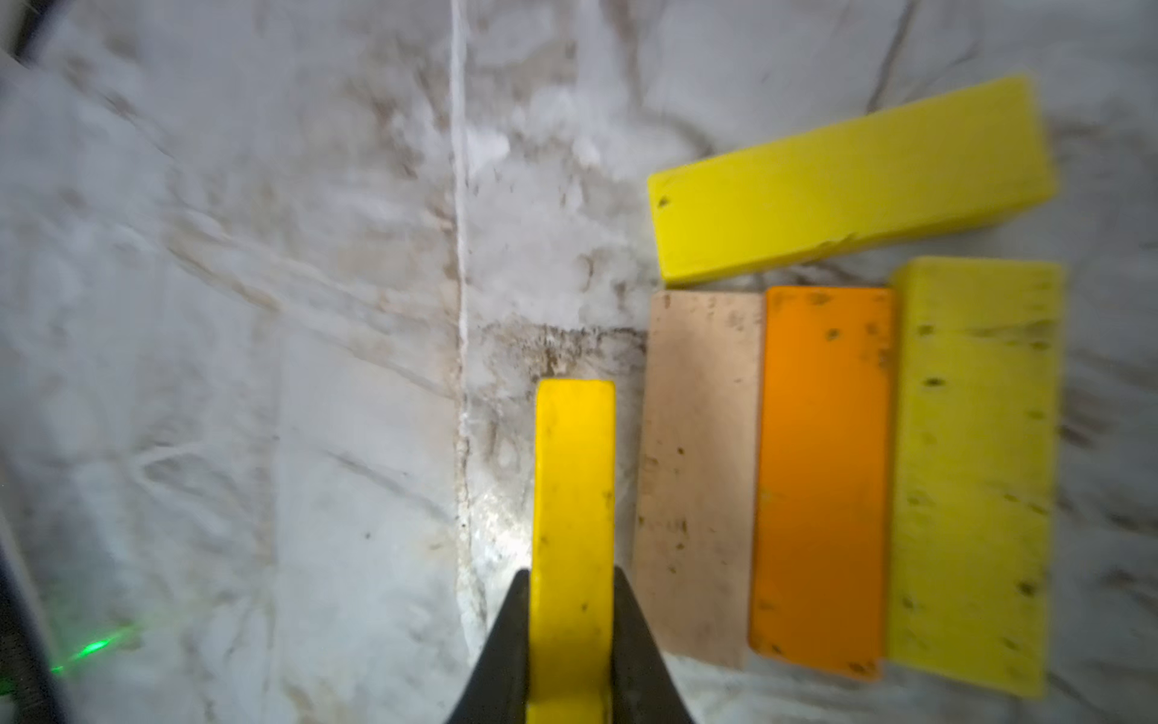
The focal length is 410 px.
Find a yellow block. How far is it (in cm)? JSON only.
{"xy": [938, 164], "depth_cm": 10.1}
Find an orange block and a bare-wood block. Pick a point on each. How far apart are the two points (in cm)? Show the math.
Orange block: at (822, 499), depth ≈ 10.2 cm
Bare-wood block: at (705, 338), depth ≈ 11.2 cm
Gap in the image plane ≈ 4.6 cm
Depth gap = 11.2 − 10.2 = 1.0 cm
Straight-line distance = √(gap in the image plane² + depth gap²) = √(4.6² + 1.0²) = 4.7 cm
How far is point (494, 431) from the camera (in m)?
0.137
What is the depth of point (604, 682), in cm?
7.0
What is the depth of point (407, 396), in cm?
14.6
